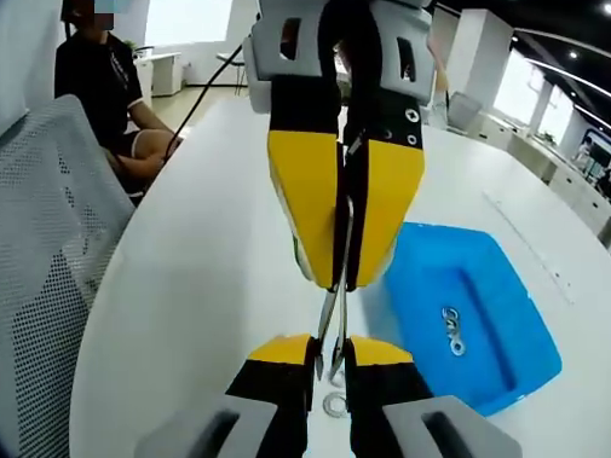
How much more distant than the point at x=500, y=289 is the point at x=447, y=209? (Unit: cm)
15.7cm.
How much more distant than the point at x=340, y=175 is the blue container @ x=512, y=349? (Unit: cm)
7.8cm.
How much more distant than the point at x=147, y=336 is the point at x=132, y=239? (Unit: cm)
6.4cm.
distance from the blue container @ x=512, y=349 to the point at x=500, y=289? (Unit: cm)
6.2cm.
